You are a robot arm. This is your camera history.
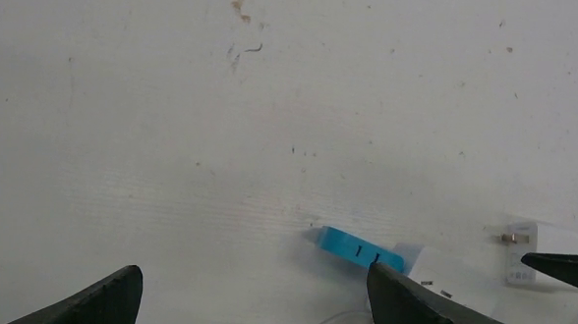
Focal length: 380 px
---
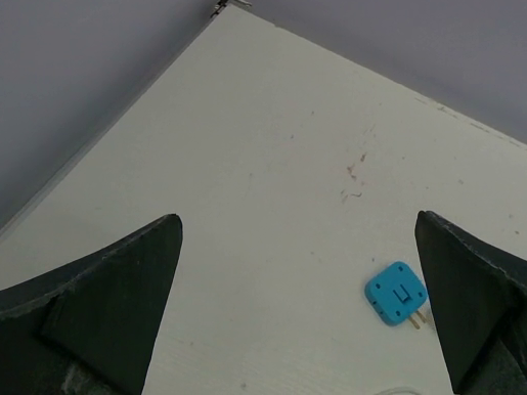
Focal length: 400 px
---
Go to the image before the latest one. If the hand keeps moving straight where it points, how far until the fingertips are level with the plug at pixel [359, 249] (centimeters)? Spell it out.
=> Six centimetres
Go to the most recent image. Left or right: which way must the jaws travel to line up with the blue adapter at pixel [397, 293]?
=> Right
